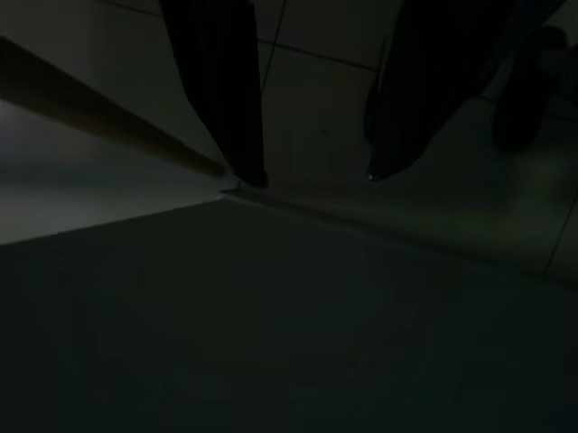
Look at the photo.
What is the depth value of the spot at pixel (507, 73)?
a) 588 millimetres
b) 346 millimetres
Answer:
a
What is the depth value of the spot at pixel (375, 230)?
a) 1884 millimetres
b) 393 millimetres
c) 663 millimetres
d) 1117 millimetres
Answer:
c
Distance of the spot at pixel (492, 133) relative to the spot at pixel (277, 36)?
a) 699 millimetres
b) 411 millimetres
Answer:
b
